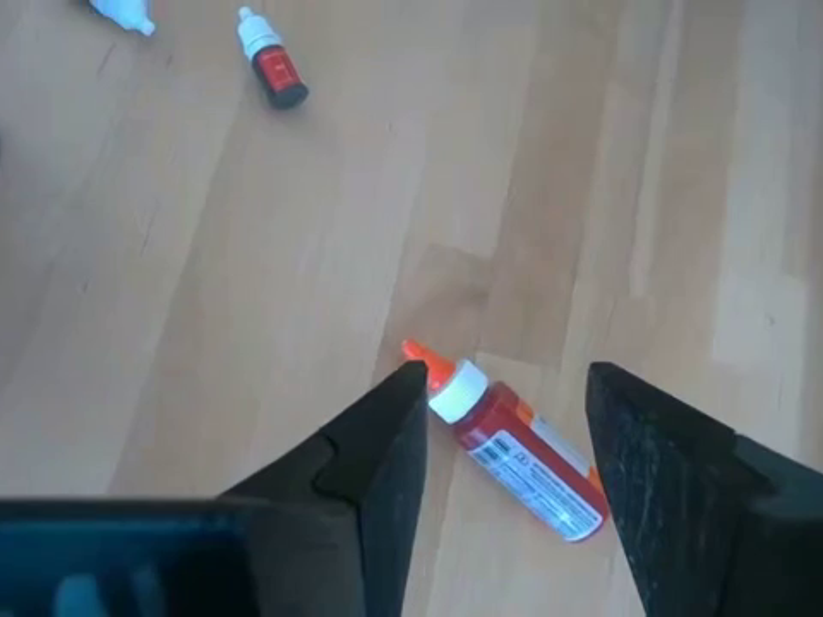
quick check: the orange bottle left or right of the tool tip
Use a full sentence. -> In this image, the orange bottle sits on the gripper's right.
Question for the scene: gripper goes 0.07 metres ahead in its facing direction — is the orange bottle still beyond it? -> Yep.
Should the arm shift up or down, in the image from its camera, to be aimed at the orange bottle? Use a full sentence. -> To be aimed dead at the orange bottle, I should move in my camera view down.
